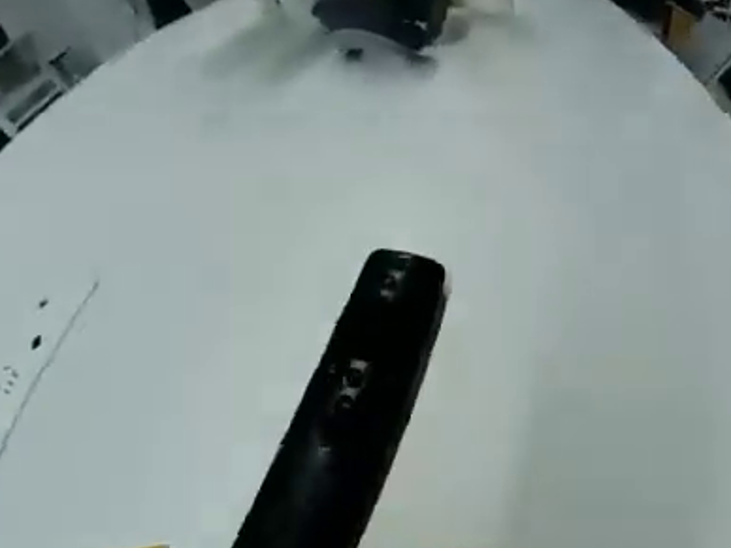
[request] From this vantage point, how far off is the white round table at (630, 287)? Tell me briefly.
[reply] Somewhere near 18.9 centimetres.
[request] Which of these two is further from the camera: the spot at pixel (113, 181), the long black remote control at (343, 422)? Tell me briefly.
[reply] I think the spot at pixel (113, 181).
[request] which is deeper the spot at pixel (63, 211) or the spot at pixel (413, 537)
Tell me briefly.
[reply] The spot at pixel (63, 211) is more distant.
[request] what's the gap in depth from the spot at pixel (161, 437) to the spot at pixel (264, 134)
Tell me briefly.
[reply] Approximately 14.6 centimetres.
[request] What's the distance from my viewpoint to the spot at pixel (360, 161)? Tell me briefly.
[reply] 26.3 centimetres, roughly.
